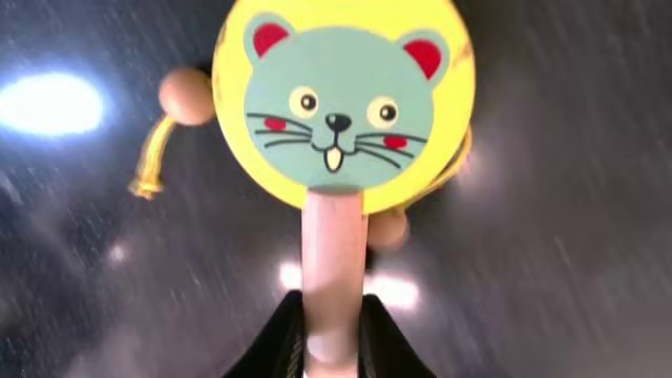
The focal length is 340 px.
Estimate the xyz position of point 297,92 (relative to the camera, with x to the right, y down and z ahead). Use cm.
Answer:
(-0.7, -1.9, 6.7)

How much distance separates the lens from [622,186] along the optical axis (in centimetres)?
8.6

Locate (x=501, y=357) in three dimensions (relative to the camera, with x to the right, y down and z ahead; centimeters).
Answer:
(5.8, 5.8, 11.9)

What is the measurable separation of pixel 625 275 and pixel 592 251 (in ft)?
0.05

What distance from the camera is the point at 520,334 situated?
0.11 metres

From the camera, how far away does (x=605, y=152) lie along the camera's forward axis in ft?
0.27

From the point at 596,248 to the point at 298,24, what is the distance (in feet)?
0.32

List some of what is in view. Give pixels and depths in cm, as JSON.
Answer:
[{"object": "rattle drum toy", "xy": [341, 100], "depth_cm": 6.7}, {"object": "pale wooden handle", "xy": [333, 261], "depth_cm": 7.9}]

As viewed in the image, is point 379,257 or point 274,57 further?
point 379,257

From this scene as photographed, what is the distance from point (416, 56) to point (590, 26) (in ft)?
0.13

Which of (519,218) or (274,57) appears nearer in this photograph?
(274,57)

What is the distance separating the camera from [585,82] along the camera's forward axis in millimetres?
76

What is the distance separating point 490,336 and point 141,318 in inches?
4.86

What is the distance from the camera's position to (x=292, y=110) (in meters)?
0.07

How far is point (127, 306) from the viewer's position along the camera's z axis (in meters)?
0.12

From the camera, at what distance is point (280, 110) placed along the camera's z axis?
0.226 ft

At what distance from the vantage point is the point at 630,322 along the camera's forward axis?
10.7 cm
